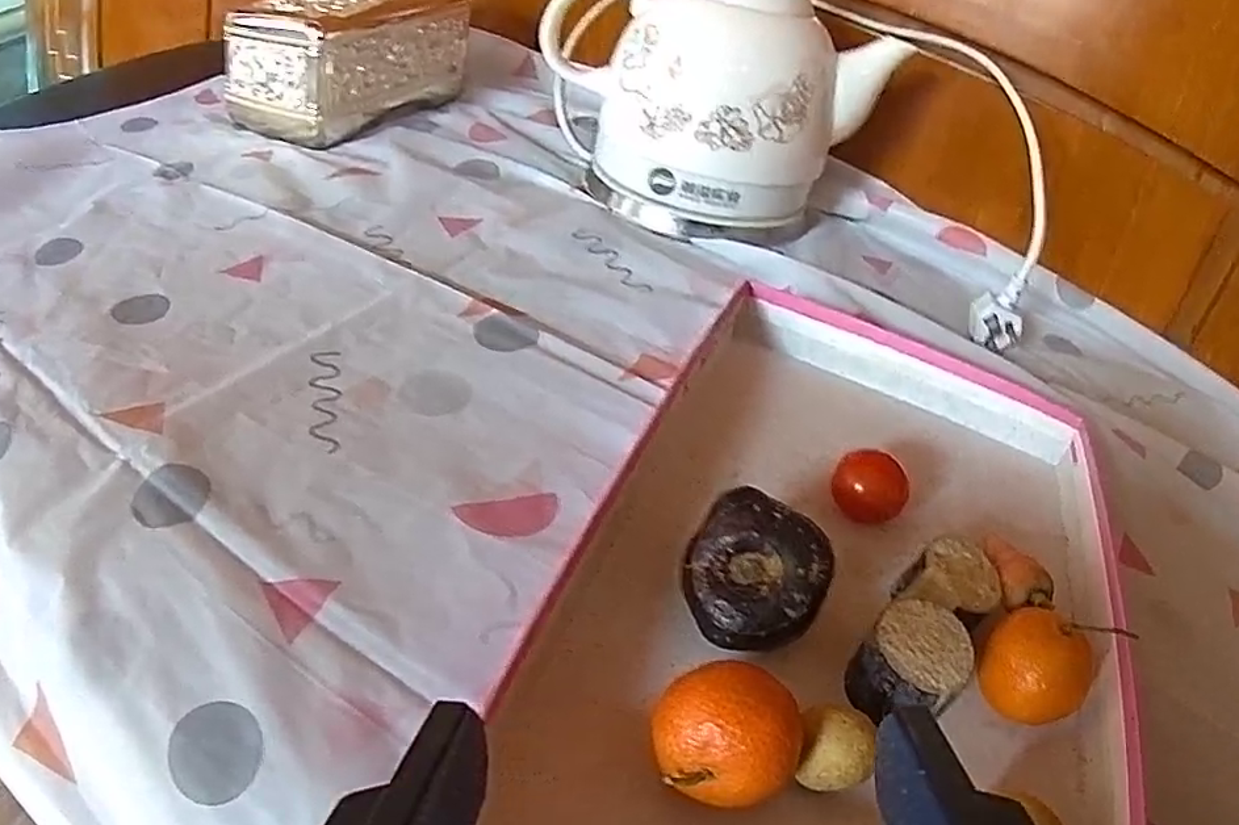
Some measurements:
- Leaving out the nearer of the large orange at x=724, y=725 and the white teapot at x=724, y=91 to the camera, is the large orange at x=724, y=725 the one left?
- no
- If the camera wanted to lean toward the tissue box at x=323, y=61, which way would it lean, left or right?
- left
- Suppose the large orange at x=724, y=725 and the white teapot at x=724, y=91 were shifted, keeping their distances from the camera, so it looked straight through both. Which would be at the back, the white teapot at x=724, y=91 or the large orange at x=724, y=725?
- the white teapot
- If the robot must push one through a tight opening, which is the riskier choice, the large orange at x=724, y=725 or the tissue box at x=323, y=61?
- the tissue box
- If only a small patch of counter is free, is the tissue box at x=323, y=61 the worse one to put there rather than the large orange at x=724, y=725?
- yes
